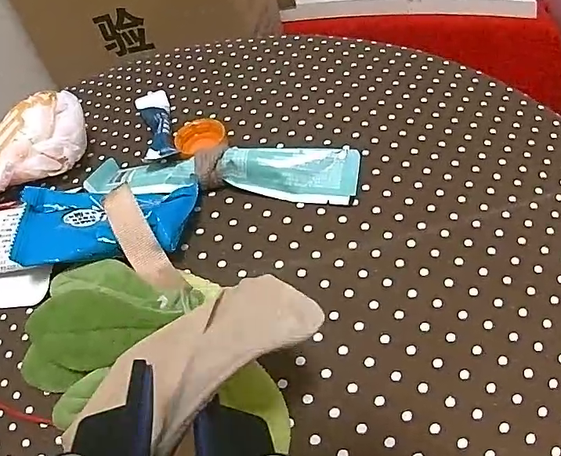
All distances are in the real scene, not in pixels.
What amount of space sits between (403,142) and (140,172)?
0.145 m

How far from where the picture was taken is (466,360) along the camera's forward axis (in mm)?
169

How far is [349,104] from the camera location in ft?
0.940

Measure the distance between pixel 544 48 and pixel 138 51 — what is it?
0.963 meters

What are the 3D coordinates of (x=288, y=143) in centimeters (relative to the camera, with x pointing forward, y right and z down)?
(27.0, 0.5, -4.7)

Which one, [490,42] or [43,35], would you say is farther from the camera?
[490,42]

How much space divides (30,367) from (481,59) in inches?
47.44

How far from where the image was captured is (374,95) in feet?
0.946

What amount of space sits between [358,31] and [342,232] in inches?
40.32

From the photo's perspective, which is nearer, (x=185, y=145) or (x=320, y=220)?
(x=320, y=220)

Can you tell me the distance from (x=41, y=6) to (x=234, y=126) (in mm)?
749

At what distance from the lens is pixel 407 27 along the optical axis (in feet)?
3.527

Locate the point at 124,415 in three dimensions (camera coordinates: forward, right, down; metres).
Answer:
(0.086, -0.029, 0.037)

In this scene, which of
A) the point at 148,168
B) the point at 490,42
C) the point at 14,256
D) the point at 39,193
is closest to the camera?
the point at 14,256

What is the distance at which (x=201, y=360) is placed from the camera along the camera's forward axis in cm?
11.1

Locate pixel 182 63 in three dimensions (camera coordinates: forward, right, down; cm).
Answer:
(35.8, -7.2, -12.9)

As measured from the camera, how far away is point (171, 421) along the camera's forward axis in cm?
9.8

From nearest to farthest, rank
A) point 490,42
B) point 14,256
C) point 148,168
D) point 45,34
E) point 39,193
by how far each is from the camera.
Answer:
point 14,256
point 39,193
point 148,168
point 45,34
point 490,42

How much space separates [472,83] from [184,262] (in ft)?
0.689

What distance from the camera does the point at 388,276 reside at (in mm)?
201

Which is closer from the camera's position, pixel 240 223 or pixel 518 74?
pixel 240 223

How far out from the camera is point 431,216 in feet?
0.715

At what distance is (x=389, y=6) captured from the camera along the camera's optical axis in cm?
109.0
